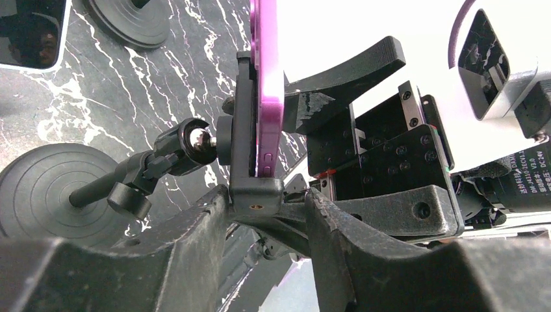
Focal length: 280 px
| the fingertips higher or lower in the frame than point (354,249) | higher |
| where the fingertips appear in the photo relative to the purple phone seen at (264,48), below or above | below |
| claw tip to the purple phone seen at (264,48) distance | 7 centimeters |
